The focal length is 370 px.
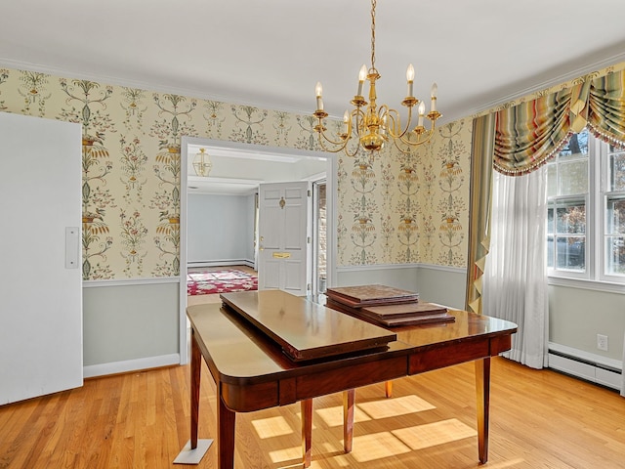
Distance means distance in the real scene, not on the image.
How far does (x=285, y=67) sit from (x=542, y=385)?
3.14 m

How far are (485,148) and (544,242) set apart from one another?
102 centimetres

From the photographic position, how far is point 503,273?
346 centimetres

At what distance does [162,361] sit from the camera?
3268 millimetres

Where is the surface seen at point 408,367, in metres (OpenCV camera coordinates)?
(0.33, 0.45, 1.25)

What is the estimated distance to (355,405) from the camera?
2527 mm

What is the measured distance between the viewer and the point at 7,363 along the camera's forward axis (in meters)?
2.52

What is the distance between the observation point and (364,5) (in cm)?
205

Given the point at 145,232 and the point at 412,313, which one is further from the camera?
the point at 145,232

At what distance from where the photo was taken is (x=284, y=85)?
10.5ft

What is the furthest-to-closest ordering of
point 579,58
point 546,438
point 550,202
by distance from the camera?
point 550,202
point 579,58
point 546,438

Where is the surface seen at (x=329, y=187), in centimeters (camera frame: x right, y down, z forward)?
(19, -51, 402)

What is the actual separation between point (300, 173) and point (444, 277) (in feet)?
10.1

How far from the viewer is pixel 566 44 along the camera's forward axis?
8.09 feet

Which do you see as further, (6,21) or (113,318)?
(113,318)

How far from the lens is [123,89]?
3119 millimetres

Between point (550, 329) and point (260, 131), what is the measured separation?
10.4 feet

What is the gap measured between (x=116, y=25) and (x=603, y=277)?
382 cm

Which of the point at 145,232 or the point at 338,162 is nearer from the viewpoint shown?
the point at 145,232

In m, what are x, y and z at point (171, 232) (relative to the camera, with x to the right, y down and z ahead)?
(-1.26, -0.02, 3.32)

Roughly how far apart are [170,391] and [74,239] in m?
1.33

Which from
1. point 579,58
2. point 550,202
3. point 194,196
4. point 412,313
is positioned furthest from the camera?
point 194,196

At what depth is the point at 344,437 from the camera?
204 cm
